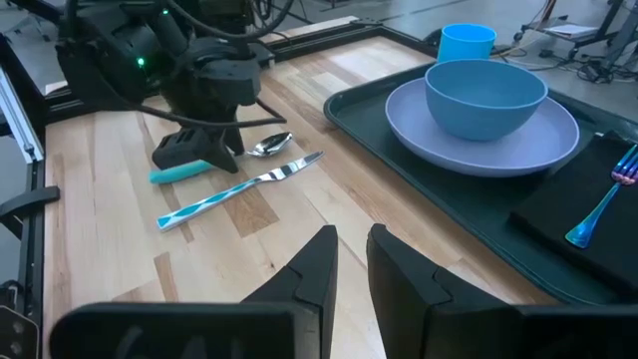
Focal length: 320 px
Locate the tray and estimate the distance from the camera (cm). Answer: <399, 161>, 43 cm
